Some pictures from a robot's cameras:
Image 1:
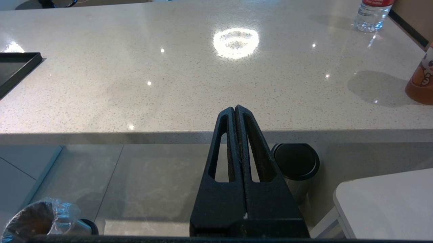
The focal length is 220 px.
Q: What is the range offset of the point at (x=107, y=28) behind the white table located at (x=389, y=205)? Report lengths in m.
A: Around 0.308 m.
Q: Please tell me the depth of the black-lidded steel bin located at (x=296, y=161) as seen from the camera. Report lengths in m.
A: Around 0.892 m.
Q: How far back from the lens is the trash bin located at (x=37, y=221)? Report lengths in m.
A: Around 0.885 m.
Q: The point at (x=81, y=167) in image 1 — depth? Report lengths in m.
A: Around 1.296 m.
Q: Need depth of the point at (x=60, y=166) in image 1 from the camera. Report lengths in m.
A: Around 1.308 m.
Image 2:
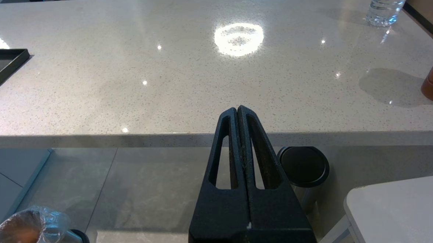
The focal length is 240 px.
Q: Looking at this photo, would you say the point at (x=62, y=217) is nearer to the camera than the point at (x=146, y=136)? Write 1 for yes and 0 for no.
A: 0
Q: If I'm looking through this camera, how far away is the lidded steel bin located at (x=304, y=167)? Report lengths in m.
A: Around 0.887 m.
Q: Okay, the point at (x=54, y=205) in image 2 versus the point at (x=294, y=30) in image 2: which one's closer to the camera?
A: The point at (x=294, y=30) in image 2.
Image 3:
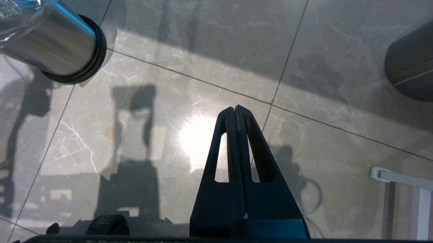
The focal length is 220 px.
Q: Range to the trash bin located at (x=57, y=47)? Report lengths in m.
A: Around 0.535 m.
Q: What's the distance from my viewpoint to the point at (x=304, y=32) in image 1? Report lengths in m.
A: Around 0.544 m.
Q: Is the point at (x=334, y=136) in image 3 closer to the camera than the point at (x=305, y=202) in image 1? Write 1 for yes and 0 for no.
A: 1
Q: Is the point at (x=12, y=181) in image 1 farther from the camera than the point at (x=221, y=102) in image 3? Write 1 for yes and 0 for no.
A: 1
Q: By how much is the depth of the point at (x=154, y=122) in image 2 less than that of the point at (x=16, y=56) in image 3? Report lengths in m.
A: 0.097 m.
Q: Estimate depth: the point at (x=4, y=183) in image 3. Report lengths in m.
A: Around 0.659 m.
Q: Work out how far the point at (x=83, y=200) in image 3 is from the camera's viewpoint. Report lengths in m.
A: Around 0.638 m.
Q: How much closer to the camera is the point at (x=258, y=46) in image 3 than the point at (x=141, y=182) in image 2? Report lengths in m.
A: 0.580 m.
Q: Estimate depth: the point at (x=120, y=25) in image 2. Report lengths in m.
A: Around 0.640 m.
